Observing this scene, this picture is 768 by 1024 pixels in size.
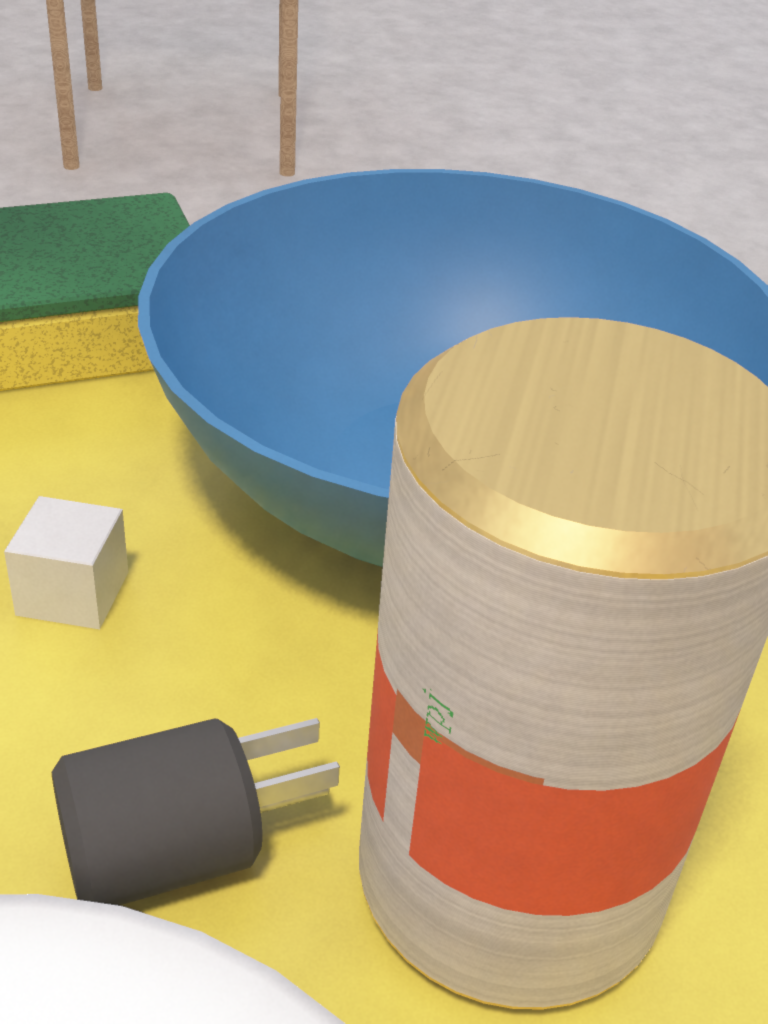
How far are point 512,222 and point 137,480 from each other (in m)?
0.153

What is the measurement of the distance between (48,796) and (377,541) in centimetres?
9.4

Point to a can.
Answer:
(558, 648)

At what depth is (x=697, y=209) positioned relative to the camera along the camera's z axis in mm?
2186

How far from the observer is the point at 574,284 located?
1.336ft

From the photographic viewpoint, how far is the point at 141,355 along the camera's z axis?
15.93 inches

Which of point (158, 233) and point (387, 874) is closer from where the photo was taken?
point (387, 874)

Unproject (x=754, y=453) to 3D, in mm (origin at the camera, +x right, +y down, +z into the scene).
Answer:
(56, -9, 183)

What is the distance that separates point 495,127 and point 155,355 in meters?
2.256

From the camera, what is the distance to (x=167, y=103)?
2.413 metres

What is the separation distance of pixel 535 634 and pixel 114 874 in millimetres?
110

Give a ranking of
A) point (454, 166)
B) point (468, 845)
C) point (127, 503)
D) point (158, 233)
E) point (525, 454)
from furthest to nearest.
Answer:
point (454, 166)
point (158, 233)
point (127, 503)
point (468, 845)
point (525, 454)

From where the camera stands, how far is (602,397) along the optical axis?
192mm

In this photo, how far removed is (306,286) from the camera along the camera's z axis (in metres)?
0.399

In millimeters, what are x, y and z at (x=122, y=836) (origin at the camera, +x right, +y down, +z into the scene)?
(-51, 63, 237)

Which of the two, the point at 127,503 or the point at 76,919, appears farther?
the point at 127,503

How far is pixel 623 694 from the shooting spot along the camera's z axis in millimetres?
181

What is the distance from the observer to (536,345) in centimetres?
20.3
